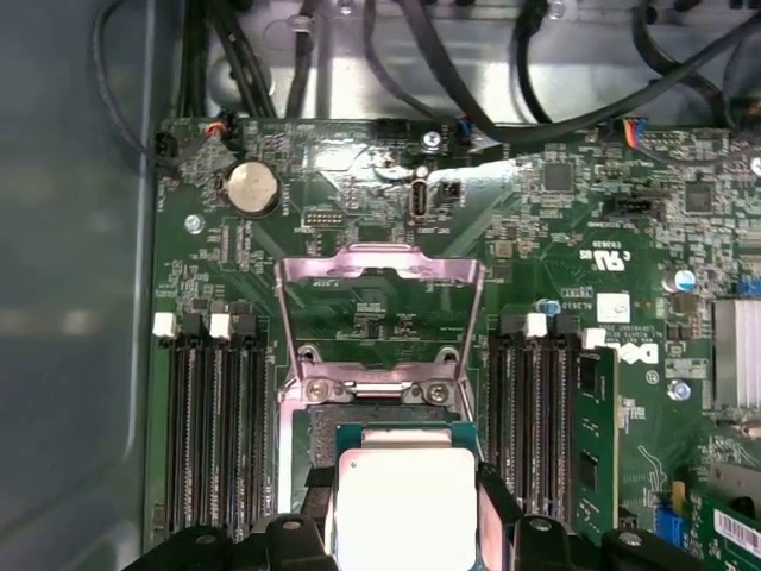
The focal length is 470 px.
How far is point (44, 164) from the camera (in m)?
0.128
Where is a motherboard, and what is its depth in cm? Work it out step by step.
Location: (566, 288)
Edges: (153, 332), (750, 350)
Span in pixels = √((750 − 153)² + (350 − 332)²) = 597 px
Actual span ≈ 22.4 cm
Depth = focal length × actual span / span in pixels = 470 × 22.4 / 597 = 17.6 cm
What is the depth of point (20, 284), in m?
0.120
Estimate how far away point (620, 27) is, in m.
0.208
